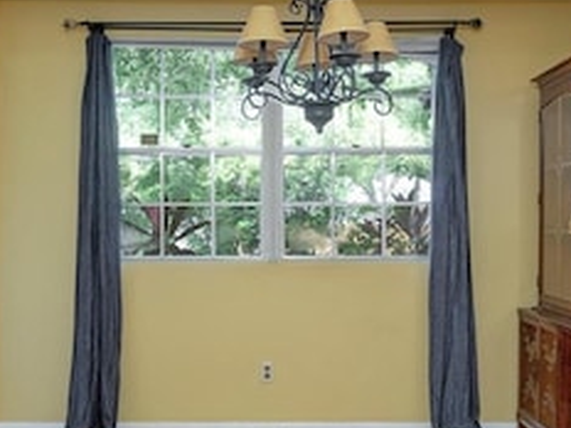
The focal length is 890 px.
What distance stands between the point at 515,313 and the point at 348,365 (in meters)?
1.01

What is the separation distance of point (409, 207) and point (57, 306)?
2.12 metres

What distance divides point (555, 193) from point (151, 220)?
2.27 meters

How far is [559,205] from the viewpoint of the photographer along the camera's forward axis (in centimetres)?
459

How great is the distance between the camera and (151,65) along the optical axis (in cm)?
520

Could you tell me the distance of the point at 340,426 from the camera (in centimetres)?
509

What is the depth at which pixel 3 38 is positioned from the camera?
514 cm

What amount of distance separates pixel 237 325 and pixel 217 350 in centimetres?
18

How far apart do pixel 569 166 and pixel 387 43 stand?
1619 mm

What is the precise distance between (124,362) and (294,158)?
1535 mm

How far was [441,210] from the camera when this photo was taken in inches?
196

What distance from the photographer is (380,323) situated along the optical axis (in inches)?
201

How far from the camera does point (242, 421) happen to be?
5096 millimetres

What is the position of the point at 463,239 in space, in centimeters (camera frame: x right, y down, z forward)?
(100, 15, 496)

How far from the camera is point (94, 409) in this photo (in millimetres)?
4945

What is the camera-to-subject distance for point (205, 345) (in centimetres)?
511

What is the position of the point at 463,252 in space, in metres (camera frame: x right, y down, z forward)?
(1.00, 0.22, 4.96)

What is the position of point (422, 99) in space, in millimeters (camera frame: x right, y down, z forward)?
(800, -667, 5206)
